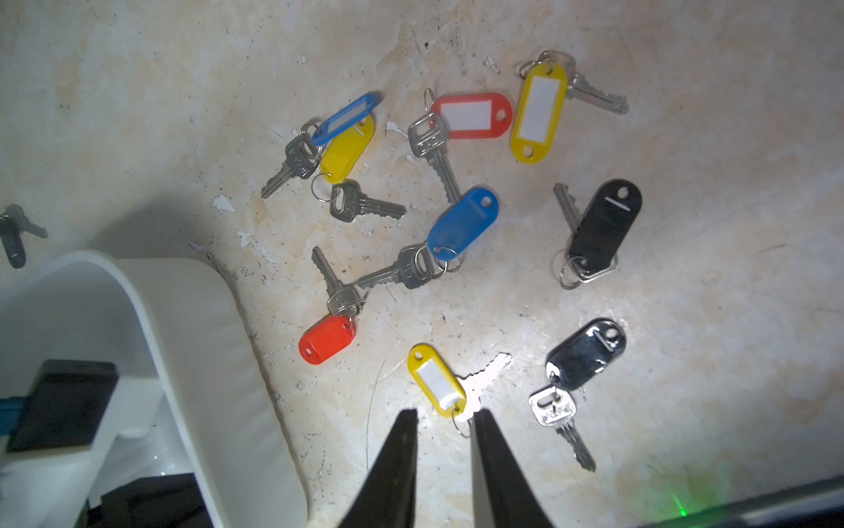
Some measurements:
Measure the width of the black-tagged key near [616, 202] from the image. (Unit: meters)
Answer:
0.023 meters
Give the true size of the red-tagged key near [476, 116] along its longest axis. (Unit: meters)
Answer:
0.040 meters
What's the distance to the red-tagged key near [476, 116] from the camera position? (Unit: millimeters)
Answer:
170 millimeters
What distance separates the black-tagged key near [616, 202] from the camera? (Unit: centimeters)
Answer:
15.9 centimeters
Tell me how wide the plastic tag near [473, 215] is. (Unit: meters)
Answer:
0.022 meters
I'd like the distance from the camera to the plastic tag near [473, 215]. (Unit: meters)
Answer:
0.174 meters
